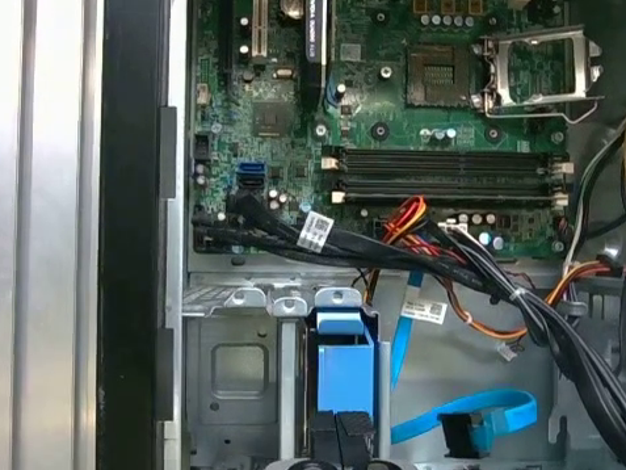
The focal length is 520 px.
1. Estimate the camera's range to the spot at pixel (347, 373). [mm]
193 millimeters
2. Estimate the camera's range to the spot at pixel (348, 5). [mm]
341 millimeters
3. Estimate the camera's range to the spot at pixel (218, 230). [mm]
287 millimeters
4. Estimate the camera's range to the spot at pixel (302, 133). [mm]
336 millimeters
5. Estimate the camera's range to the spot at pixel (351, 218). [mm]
333 millimeters
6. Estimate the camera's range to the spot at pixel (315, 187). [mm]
334 millimeters
